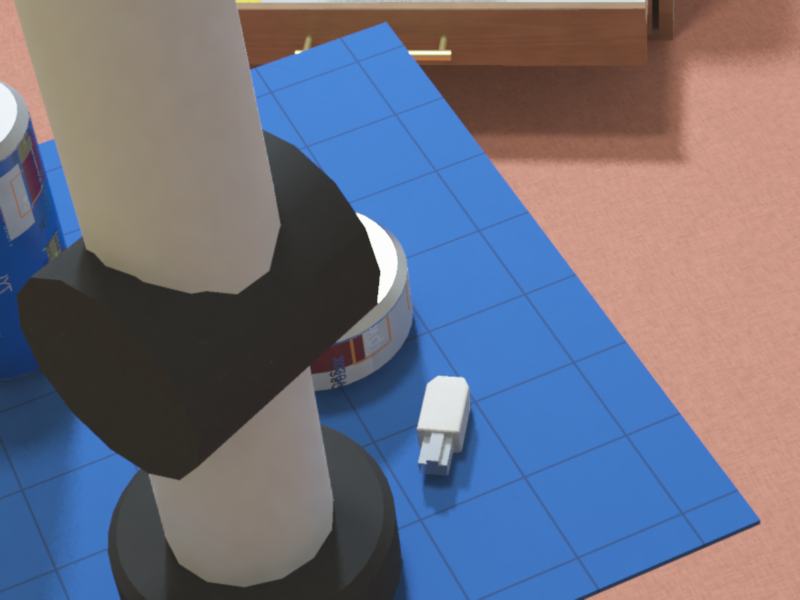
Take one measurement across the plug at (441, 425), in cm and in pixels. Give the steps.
Physical size ≈ 1.9 cm
Edge pixels: (419, 421), (465, 430)
Apparent size = √((465 − 419)² + (430 − 421)²) = 47 px
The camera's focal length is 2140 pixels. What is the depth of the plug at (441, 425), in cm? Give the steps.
Depth = focal length × physical size ÷ apparent size = 2140 × 1.9 ÷ 47 = 86.5 cm
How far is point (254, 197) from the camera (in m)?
0.675
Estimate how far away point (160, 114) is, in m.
0.632
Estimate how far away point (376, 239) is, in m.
0.912
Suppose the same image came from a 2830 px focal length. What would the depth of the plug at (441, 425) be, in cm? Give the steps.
Depth = focal length × physical size ÷ apparent size = 2830 × 1.9 ÷ 47 = 114.4 cm
